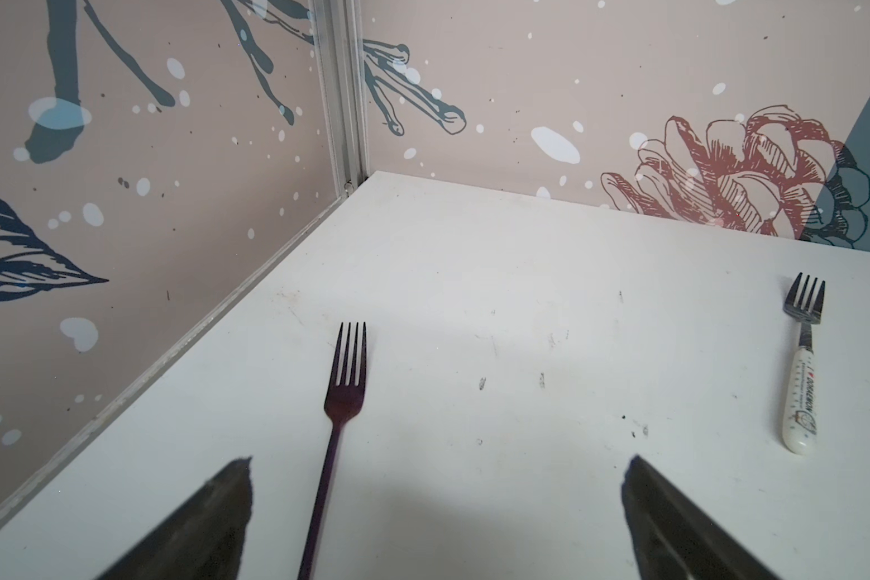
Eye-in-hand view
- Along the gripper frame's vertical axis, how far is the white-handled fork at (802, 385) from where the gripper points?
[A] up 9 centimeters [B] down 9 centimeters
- B
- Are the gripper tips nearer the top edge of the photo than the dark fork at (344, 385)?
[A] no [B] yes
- A
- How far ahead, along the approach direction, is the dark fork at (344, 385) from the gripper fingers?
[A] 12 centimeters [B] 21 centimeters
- A
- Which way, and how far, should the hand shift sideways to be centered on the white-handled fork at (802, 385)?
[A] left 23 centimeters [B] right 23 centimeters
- B
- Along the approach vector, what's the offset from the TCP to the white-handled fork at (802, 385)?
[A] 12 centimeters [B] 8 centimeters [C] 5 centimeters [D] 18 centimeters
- A
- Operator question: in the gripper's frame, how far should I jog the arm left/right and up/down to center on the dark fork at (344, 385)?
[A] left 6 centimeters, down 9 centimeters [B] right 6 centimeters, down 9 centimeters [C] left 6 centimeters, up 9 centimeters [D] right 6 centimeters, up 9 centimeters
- A
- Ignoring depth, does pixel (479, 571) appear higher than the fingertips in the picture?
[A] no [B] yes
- A
